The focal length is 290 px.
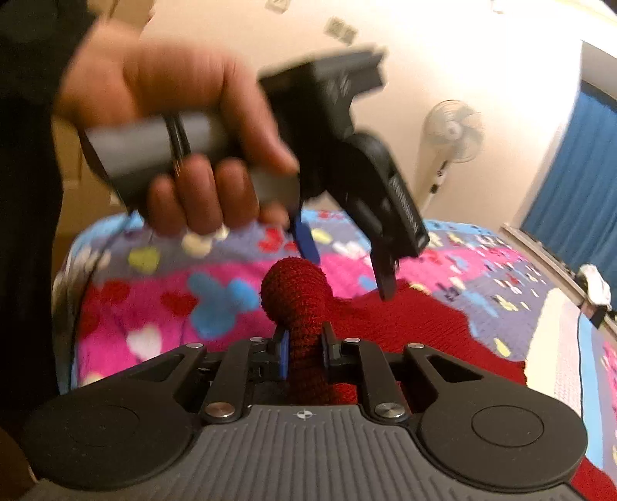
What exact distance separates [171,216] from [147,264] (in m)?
0.152

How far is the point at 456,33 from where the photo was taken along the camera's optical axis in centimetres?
132.7

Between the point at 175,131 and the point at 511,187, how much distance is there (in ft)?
7.212

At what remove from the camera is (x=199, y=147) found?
0.134m

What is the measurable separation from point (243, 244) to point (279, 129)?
19.5cm

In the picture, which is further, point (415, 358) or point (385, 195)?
point (385, 195)

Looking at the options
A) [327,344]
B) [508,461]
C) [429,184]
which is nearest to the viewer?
[508,461]

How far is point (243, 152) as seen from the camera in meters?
0.147

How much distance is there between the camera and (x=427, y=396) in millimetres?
65

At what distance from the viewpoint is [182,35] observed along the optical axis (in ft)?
2.582

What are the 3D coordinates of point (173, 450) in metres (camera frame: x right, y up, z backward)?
(-0.025, -0.036, -0.041)

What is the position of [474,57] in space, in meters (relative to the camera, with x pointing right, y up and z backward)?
(1.285, 1.536, -1.525)

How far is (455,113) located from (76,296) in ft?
6.852

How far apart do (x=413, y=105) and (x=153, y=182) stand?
6.363 ft

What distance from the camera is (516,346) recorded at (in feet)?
1.318

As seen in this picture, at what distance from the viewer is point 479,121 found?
1.487m

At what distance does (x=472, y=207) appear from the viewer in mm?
1869

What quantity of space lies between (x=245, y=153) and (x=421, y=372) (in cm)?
13.3

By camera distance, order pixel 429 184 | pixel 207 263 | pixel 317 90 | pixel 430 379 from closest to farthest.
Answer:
pixel 430 379 < pixel 317 90 < pixel 207 263 < pixel 429 184

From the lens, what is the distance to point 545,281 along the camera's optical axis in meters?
1.015

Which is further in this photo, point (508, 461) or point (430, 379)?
point (430, 379)

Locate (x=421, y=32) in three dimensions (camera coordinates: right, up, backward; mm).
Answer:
(693, 1353, -1236)

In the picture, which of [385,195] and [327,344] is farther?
[385,195]
